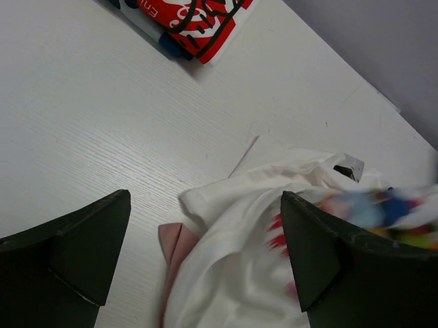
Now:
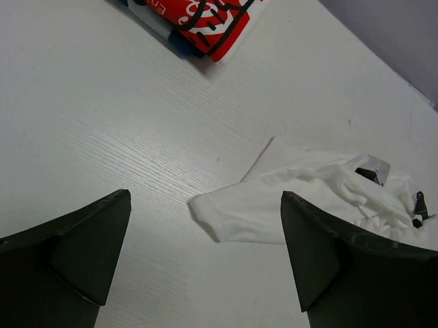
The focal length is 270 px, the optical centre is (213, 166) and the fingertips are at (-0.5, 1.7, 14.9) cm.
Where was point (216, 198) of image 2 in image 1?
[206, 193]
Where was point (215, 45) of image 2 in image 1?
[203, 48]
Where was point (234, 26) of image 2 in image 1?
[221, 31]
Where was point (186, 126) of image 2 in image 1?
[176, 124]
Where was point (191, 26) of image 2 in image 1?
[181, 29]
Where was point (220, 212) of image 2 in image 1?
[210, 206]
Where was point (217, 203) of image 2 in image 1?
[207, 198]
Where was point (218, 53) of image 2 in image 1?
[206, 56]
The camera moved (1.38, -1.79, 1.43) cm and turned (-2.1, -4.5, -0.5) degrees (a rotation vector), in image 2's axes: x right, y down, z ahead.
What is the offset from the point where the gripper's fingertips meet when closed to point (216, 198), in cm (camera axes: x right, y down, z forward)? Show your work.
Same point in image 1: (206, 193)
Lens distortion: small
With the camera's turn undone = (206, 193) rotated by (2.1, 4.5, 0.5) degrees = (227, 183)
Disparity in y = 183 - 198 = -15 px
Pixels from centre = 183 - 166 = 17 px
Depth = (focal length * move down - pixels from centre * move ahead) / disparity = (270 * (-1.79) - 17 * 1.43) / (-15) = (-483.3 - 24.31) / (-15) = -507.61 / (-15) = 33.8 cm
Right of the camera = (x - centre x) * depth / focal length = (216 - 213) * 33.8 / 270 = 0.4 cm
Down from the camera = (y - centre y) * depth / focal length = (198 - 166) * 33.8 / 270 = 4.0 cm
From the fingertips = (right, down, depth) - fingertips = (0.4, 4.0, 33.8) - (-0.5, 1.7, 14.9) = (0.9, 2.3, 18.9) cm
Would closing now pinch that exact spot? no
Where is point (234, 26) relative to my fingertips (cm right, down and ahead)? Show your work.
Same point in image 1: (221, 31)
Lens distortion: small
With the camera's turn undone = (221, 31) rotated by (2.1, 4.5, 0.5) degrees = (244, 18)
Disparity in x = 244 - 234 = 10 px
Pixels from centre = 244 - 213 = 31 px
Depth = (focal length * move right - pixels from centre * move ahead) / disparity = (270 * 1.38 - 31 * 1.43) / 10 = (372.6 - 44.33) / 10 = 328.27 / 10 = 32.8 cm
Right of the camera: about 2.5 cm
Down from the camera: about -17.1 cm
From the fingertips = (right, down, depth) - fingertips = (2.5, -17.1, 32.8) - (-0.5, 1.7, 14.9) = (3.0, -18.8, 17.9) cm
Would closing now pinch that exact spot? no
